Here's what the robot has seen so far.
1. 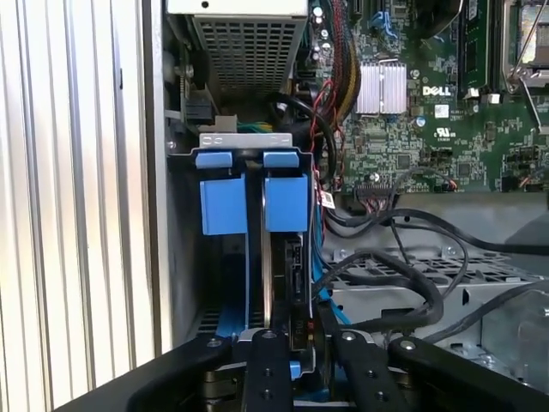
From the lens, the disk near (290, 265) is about 17.2 centimeters away.
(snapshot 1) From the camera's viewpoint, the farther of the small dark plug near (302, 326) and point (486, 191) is point (486, 191).
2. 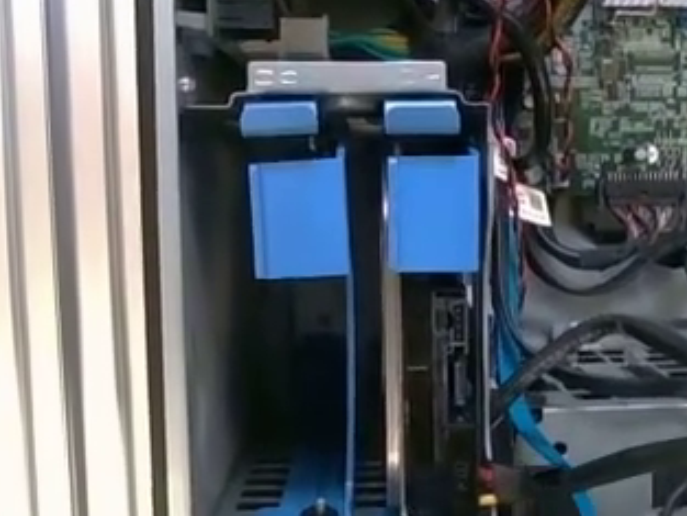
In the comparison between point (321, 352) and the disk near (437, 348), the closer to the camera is the disk near (437, 348).
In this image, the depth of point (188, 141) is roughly 19.1 centimeters.
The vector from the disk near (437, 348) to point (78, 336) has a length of 19.0 centimeters.
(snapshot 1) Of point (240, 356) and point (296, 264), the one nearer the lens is point (240, 356).
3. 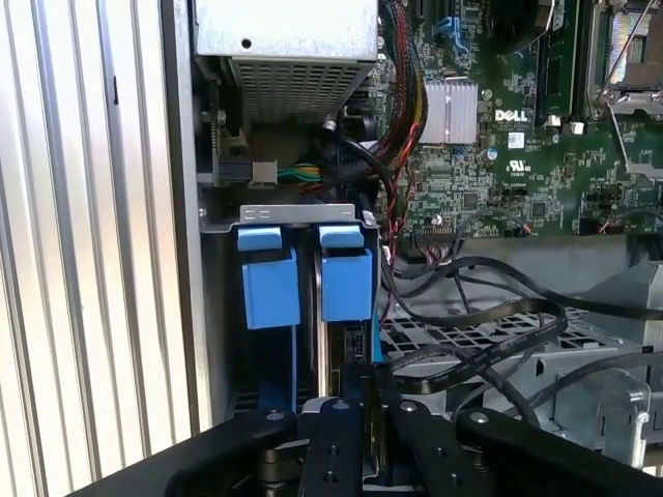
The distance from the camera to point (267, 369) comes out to 26.9 centimeters.
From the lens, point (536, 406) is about 24.0 centimeters away.
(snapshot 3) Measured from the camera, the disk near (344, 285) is 16.4 centimeters away.
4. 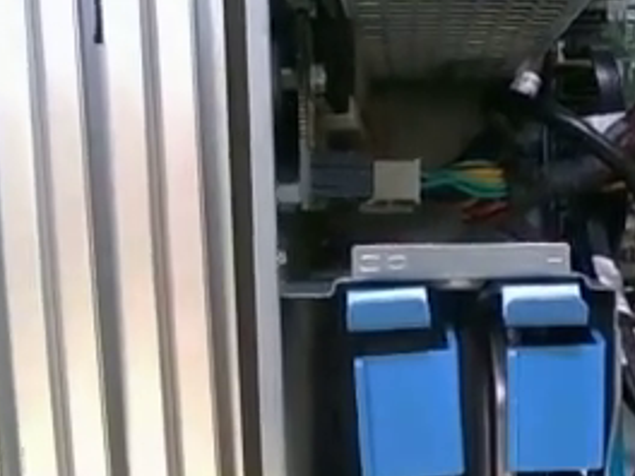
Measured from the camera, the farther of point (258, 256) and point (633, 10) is point (633, 10).
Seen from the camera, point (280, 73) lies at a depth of 20.0 centimeters.
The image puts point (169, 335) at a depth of 34.2 centimeters.
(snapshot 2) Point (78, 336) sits 34.6 centimeters from the camera.
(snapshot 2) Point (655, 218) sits 32.8 centimeters from the camera.
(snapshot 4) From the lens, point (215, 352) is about 34.0 centimeters away.
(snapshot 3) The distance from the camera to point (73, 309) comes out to 28.6 centimeters.
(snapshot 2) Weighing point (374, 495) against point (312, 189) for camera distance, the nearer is point (312, 189).
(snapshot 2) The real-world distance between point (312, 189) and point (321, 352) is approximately 15.4 centimeters.
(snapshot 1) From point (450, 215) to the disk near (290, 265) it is 23.1 centimeters.
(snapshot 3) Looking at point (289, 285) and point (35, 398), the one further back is point (35, 398).
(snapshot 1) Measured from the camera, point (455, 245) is 32.8 centimeters away.
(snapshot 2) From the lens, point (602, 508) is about 25.9 centimeters away.
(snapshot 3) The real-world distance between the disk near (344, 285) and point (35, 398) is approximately 26.5 centimeters.
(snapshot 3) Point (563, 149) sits 32.1 centimeters from the camera.
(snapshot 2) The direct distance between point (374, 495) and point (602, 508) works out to 7.5 centimeters.
